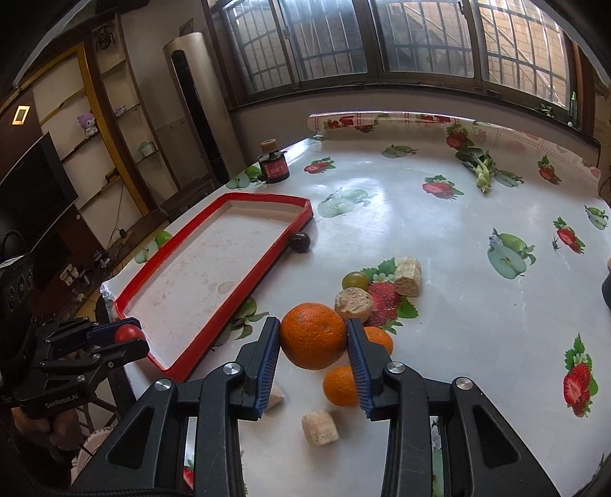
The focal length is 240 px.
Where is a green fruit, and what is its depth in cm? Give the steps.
Location: (353, 280)
Opposite edges: (342, 279), (368, 281)
Size in pixels = √((368 − 342)² + (281 − 279)²) = 26 px
Physical size ≈ 2.6 cm
Distance from the camera = focal length × physical size / size in pixels = 240 × 2.6 / 26 = 24.0 cm
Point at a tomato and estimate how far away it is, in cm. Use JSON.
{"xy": [128, 332], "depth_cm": 15.0}
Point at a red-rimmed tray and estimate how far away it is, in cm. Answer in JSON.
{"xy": [240, 223], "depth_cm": 38.7}
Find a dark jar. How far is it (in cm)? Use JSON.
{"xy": [272, 163], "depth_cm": 45.5}
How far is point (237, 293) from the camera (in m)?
0.25
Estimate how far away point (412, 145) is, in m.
0.51
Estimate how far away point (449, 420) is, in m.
0.06
